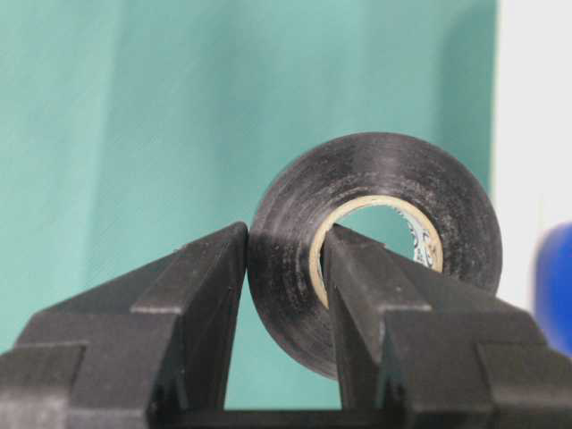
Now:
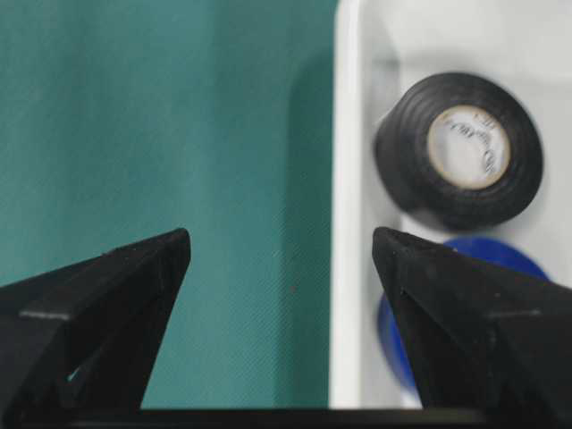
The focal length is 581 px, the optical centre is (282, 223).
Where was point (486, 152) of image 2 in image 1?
out of view
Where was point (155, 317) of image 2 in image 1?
on the gripper
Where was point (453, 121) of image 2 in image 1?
out of view
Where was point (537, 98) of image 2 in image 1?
out of view
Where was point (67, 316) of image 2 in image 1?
on the gripper
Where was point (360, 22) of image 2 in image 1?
out of view
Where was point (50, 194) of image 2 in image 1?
[203, 169]
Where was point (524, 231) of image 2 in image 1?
out of view
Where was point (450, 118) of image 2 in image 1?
out of view
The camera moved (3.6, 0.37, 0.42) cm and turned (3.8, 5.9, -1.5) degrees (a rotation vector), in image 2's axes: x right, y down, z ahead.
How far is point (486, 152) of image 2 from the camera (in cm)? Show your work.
Same point in image 1: out of view, so can't triangulate
Depth ≈ 26.5 cm
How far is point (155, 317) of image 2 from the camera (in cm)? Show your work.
Same point in image 1: it moves with the camera, so can't triangulate
Depth ≈ 13.2 cm
